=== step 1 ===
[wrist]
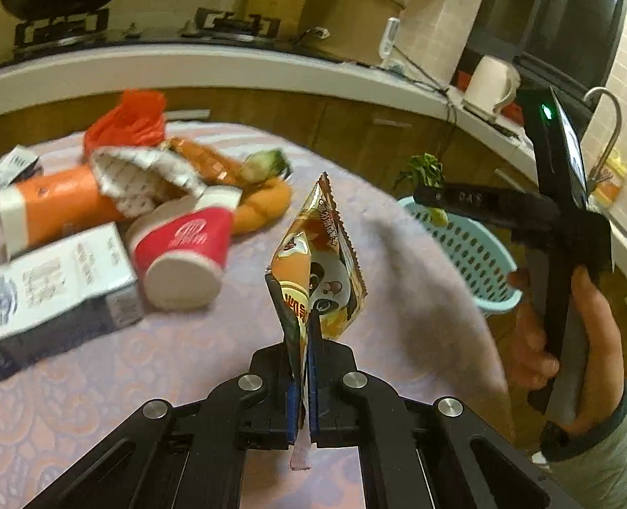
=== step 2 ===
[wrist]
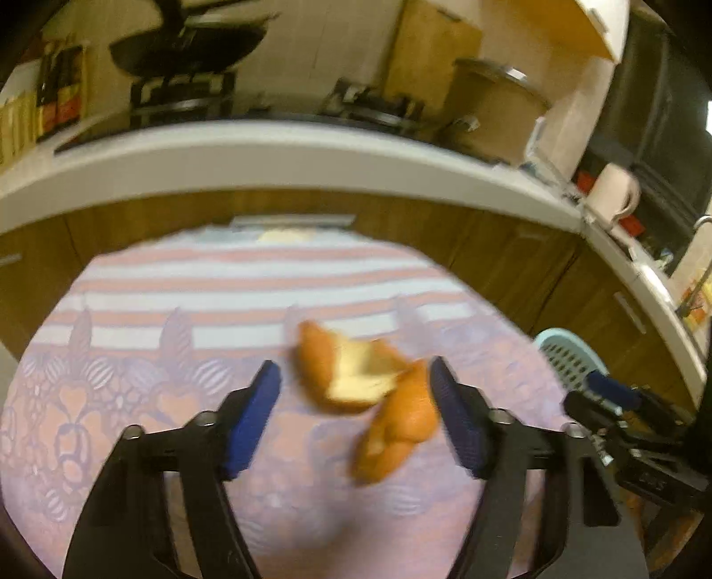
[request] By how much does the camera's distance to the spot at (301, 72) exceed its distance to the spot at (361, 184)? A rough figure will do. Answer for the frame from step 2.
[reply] 290 mm
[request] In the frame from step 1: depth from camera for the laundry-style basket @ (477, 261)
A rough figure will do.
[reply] 564 mm
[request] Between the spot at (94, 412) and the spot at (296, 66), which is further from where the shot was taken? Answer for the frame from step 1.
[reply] The spot at (296, 66)
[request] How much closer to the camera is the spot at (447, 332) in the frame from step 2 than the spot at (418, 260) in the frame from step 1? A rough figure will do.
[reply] 64 mm
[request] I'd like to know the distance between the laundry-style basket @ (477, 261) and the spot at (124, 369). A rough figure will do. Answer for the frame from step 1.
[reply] 617 mm
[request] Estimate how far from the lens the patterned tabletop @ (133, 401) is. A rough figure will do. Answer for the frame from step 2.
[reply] 131 mm
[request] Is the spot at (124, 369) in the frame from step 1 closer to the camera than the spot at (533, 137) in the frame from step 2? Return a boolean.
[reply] True
